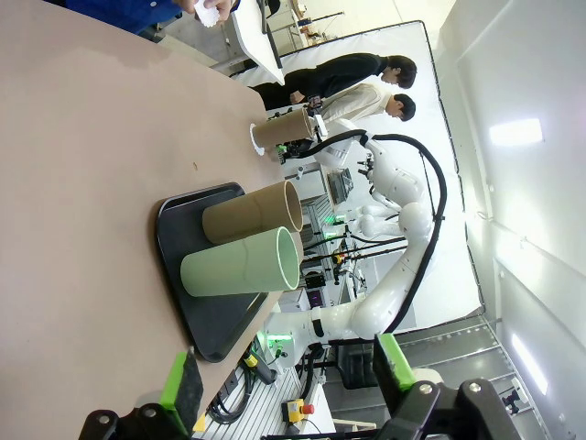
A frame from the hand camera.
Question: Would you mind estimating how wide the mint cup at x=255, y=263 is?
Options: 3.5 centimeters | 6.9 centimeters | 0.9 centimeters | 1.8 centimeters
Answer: 6.9 centimeters

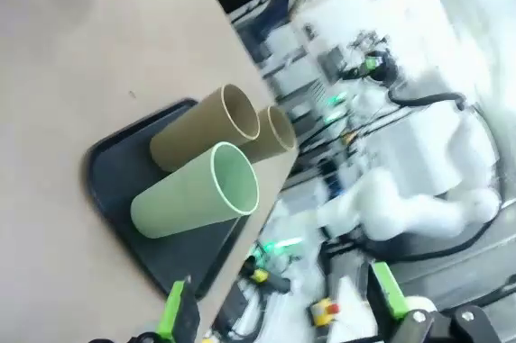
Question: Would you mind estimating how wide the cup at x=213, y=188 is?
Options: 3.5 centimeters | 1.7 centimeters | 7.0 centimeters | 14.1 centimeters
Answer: 7.0 centimeters

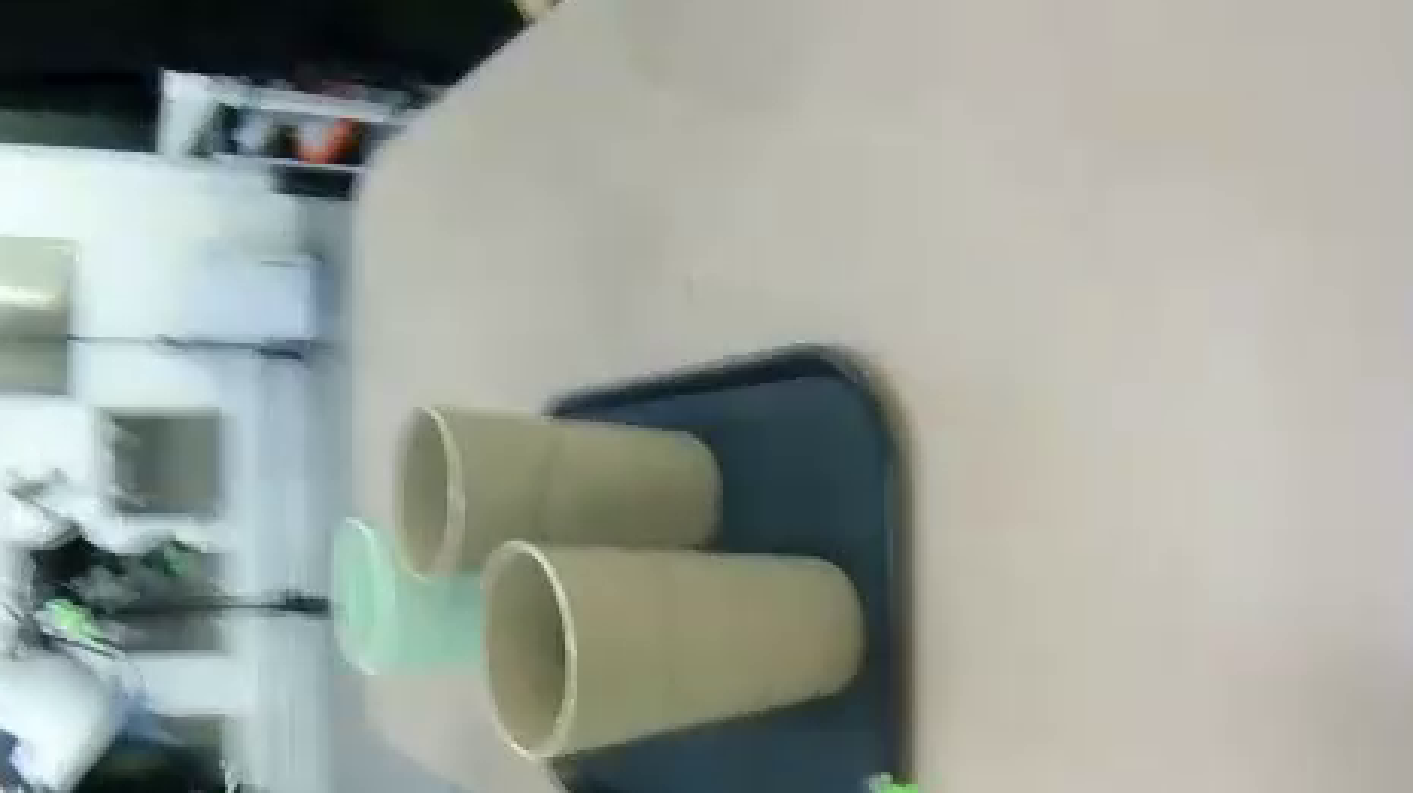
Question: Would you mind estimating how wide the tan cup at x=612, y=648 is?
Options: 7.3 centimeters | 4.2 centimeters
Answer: 7.3 centimeters

